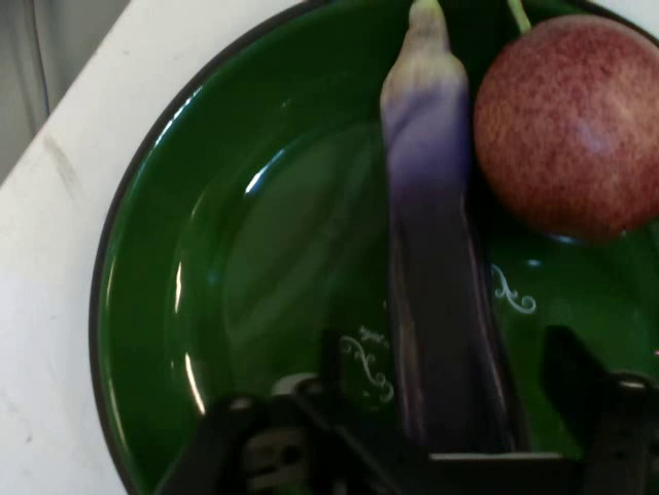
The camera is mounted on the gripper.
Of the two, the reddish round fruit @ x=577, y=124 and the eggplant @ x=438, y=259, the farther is the eggplant.
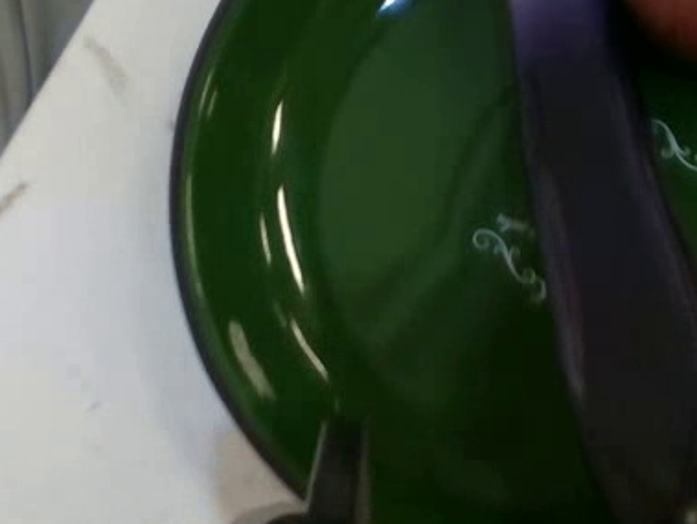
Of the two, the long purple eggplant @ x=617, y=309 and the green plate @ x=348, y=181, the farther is the green plate.
